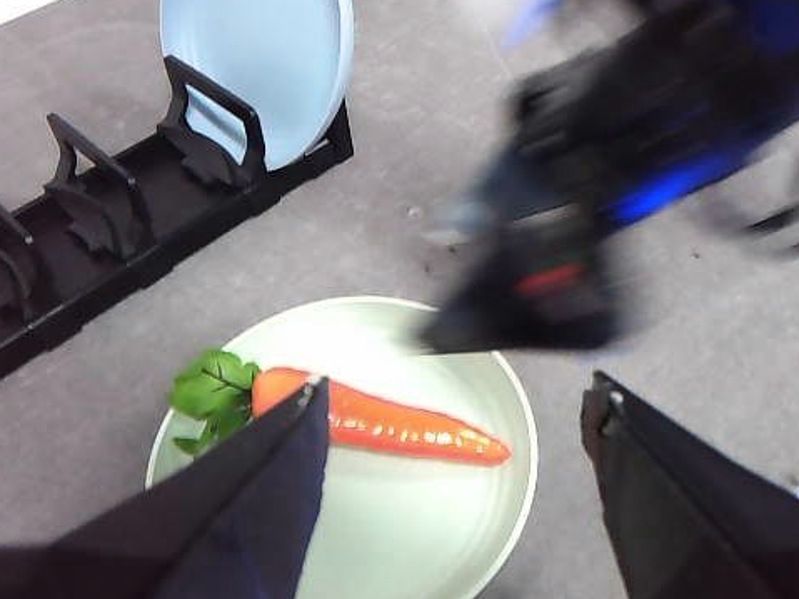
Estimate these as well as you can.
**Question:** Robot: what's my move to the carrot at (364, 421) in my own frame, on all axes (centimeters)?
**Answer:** 5.1 cm to the left, 16.0 cm down and 23.6 cm forward.

